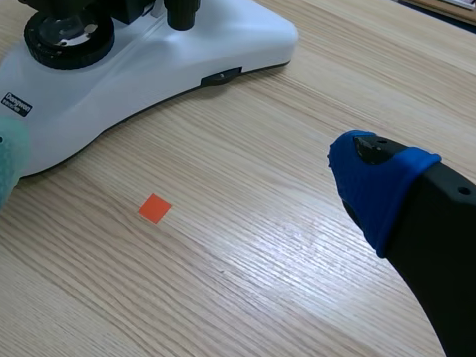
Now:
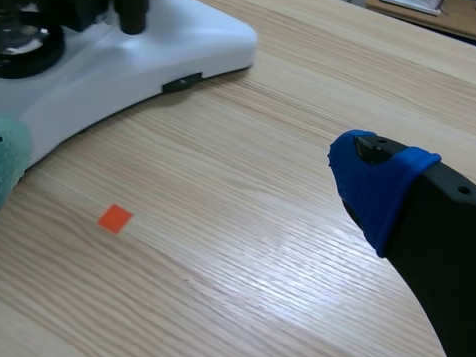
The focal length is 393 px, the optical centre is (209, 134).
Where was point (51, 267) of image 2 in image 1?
[95, 252]
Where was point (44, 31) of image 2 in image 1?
[94, 23]
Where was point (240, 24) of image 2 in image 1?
[281, 20]
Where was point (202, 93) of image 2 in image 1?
[239, 87]
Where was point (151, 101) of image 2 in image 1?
[190, 93]
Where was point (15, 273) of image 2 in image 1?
[61, 256]
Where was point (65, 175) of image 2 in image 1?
[107, 163]
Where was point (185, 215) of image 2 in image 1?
[222, 209]
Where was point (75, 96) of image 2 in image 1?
[121, 88]
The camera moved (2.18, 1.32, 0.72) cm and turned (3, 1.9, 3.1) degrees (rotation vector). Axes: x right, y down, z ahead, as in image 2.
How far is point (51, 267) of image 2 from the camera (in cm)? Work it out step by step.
In image 1: (95, 252)
Lens distortion: small
Corrected for the turn = (95, 252) rotated by (-3, -1.9, -3.1) degrees = (86, 283)
Shift in x = 86 − 51 = 35 px
Pixels from centre = 86 − 209 = -123 px
Depth = (focal length × move right − pixels from centre × move ahead) / shift = (393 × 2.18 − (-123) × 0.72) / 35 = (856.74 − (-88.56)) / 35 = 945.3 / 35 = 27.0 cm
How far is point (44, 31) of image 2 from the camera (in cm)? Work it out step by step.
In image 1: (94, 23)
Lens distortion: small
Corrected for the turn = (94, 23) rotated by (-3, -1.9, -3.1) degrees = (76, 51)
Shift in x = 76 − 44 = 32 px
Pixels from centre = 76 − 209 = -133 px
Depth = (focal length × move right − pixels from centre × move ahead) / shift = (393 × 2.18 − (-133) × 0.72) / 32 = (856.74 − (-95.76)) / 32 = 952.5 / 32 = 29.8 cm
